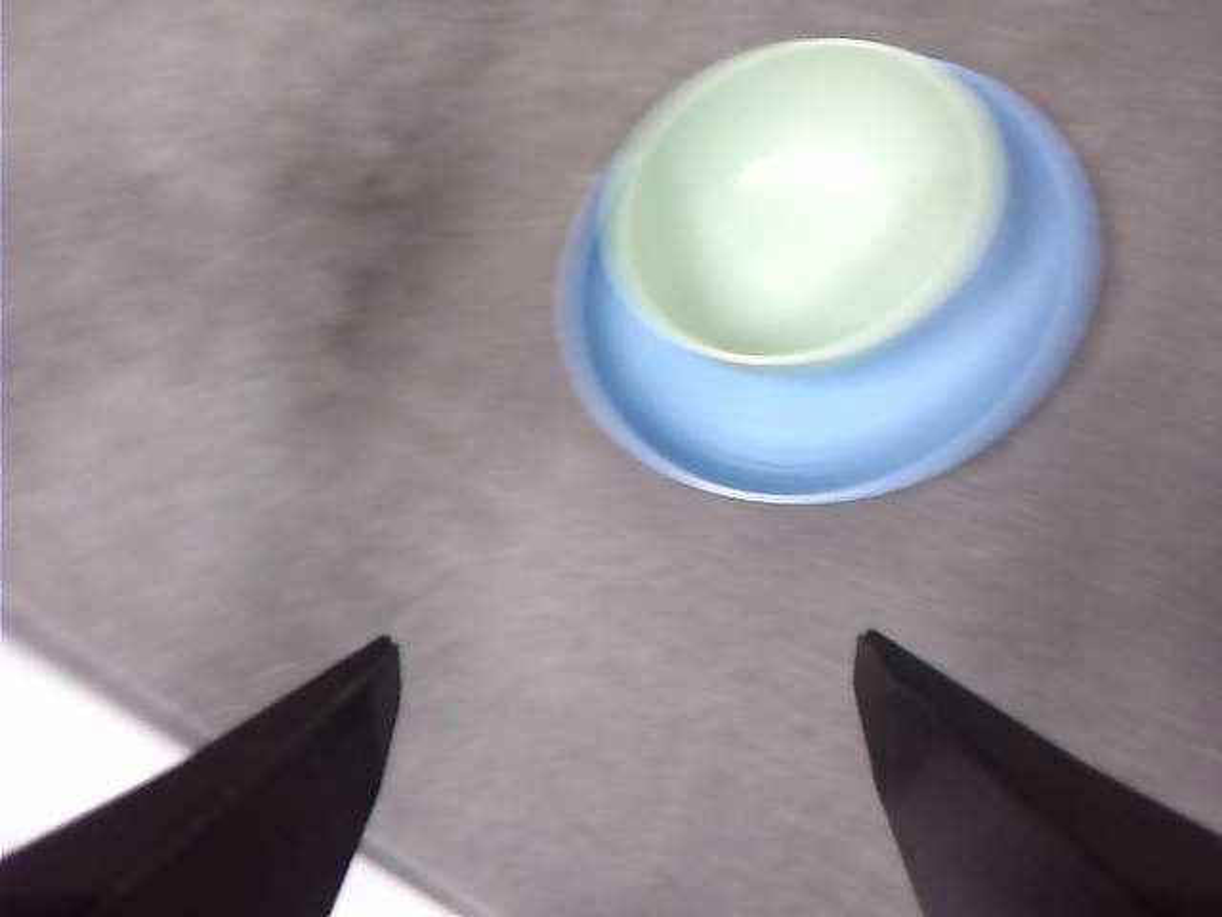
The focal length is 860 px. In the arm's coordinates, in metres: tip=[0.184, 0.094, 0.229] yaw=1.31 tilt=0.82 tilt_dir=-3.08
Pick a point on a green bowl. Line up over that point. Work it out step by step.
Green bowl: at (808, 195)
Spot straight below the gripper: (812, 756)
Error right in the picture ≈ 0.017 m
Error up in the picture ≈ 0.229 m
Picture right, in the arm's axes = (cos(yaw), sin(yaw)) = (cos(1.31), sin(1.31)) = (0.258, 0.966)
Picture up, in the arm's axes = (-sin(yaw), cos(yaw)) = (-0.966, 0.258)
Move = error right · picture right + error up · picture up = 0.017 · (0.258, 0.966) + 0.229 · (-0.966, 0.258) = (-0.217, 0.076) m
Goal = tip + move = (0.184, 0.094) + (-0.217, 0.076) = (-0.033, 0.170) m
Length of the move = √((-0.217)² + 0.076²) = 0.230 m
Lined up already (within 0.02 m)? 0.230 ≥ 0.02, so no
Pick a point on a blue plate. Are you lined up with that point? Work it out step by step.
Blue plate: at (871, 425)
Spot straight below the gripper: (812, 756)
Error right in the picture ≈ 0.033 m
Error up in the picture ≈ 0.122 m
Picture right, in the arm's axes = (cos(yaw), sin(yaw)) = (cos(1.31), sin(1.31)) = (0.258, 0.966)
Picture up, in the arm's axes = (-sin(yaw), cos(yaw)) = (-0.966, 0.258)
Move = error right · picture right + error up · picture up = 0.033 · (0.258, 0.966) + 0.122 · (-0.966, 0.258) = (-0.109, 0.063) m
Goal = tip + move = (0.184, 0.094) + (-0.109, 0.063) = (0.075, 0.157) m
Length of the move = √((-0.109)² + 0.063²) = 0.126 m
Lined up (within 0.02 m)? 0.126 ≥ 0.02, so no
